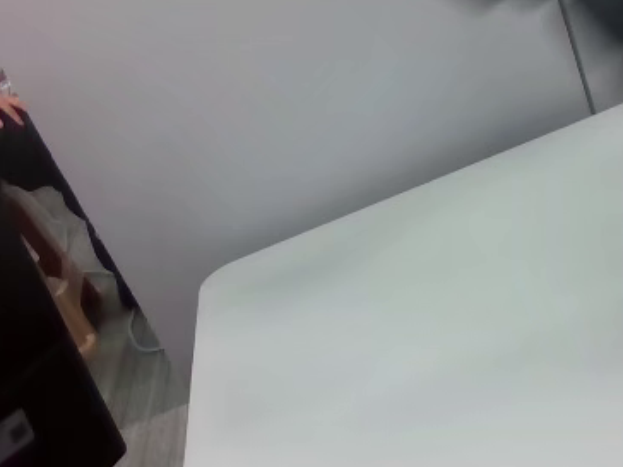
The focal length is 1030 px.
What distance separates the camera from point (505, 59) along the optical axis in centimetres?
79.1

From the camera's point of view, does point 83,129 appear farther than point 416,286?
Yes

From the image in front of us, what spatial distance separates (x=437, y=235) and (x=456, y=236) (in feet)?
0.06

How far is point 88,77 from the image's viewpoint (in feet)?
2.59

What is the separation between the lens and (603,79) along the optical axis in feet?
2.63

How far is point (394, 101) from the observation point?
0.80 metres

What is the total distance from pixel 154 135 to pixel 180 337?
0.18m

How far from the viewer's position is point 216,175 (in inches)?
32.40

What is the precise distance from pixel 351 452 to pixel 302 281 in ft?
0.69

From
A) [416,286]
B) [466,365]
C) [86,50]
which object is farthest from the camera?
[86,50]

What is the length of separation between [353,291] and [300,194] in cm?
16.8

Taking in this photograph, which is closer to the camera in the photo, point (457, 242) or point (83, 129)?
point (457, 242)

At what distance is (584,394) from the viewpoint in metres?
0.49

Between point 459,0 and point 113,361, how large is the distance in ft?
6.35

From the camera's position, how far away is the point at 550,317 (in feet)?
1.83

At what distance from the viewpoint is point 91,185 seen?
2.712 ft

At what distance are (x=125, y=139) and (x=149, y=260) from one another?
103mm

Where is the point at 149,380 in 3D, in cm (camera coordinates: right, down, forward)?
(-36.3, 33.4, 239.2)

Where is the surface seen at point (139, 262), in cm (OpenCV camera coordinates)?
(-13.7, 2.4, 85.4)

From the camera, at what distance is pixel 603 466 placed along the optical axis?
0.44 m

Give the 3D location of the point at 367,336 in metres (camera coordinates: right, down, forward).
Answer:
(0.033, 0.062, 0.626)

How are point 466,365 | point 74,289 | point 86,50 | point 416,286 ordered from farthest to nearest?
point 74,289
point 86,50
point 416,286
point 466,365

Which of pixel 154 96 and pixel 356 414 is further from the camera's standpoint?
pixel 154 96
